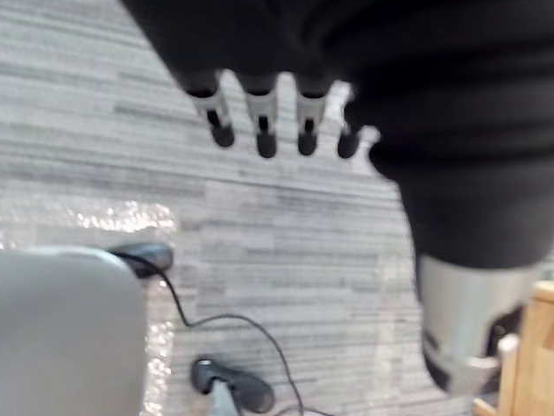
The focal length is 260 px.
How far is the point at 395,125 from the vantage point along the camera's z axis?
0.063 meters

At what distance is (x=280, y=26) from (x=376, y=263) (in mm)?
679

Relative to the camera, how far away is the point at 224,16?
0.066 metres

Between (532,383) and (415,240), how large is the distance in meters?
0.921

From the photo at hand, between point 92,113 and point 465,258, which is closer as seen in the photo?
point 465,258

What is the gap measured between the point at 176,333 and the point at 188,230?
21.1 cm

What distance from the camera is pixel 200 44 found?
74mm

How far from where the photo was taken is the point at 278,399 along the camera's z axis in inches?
23.21

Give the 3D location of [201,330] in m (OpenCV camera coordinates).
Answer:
(-0.157, 0.254, 0.552)

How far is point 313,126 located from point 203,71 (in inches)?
3.41

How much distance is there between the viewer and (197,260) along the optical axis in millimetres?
561

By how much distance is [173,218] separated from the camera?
55.5 centimetres

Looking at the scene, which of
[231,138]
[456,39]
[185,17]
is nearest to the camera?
[456,39]

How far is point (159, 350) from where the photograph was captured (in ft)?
1.742

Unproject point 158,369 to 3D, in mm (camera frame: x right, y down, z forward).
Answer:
(-235, 319, 526)

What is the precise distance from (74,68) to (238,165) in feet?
1.179

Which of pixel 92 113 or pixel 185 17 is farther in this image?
pixel 92 113

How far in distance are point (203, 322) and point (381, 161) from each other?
0.576 metres

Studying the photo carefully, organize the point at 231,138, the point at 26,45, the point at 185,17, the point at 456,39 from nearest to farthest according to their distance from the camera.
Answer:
1. the point at 456,39
2. the point at 185,17
3. the point at 231,138
4. the point at 26,45

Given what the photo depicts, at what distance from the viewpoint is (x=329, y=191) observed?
644 mm

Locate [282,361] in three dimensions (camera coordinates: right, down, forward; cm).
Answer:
(1.4, 34.8, 59.8)

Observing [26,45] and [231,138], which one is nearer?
[231,138]

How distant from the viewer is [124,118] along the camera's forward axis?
54.4 centimetres
